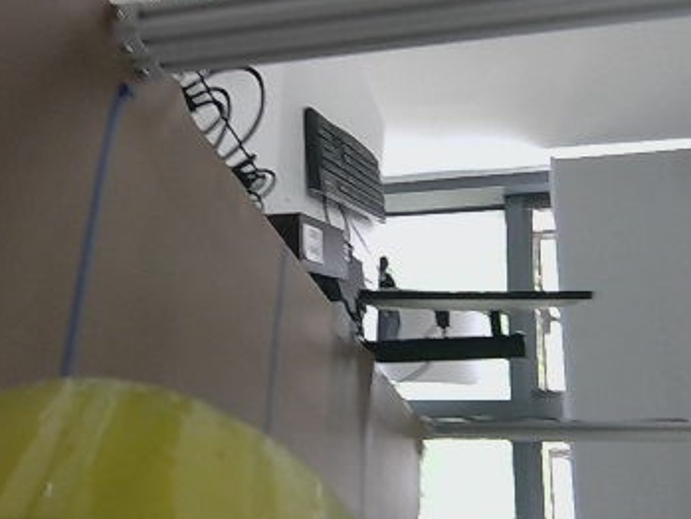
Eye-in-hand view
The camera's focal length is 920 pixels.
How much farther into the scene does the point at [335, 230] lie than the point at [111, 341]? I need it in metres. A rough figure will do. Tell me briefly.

Estimated 0.72 meters.

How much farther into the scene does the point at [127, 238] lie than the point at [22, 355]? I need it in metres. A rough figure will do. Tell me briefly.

Estimated 0.14 meters.

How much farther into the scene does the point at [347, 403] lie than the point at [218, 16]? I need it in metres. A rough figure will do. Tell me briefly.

Estimated 0.62 meters.

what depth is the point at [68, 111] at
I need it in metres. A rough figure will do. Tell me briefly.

Its depth is about 0.66 meters.

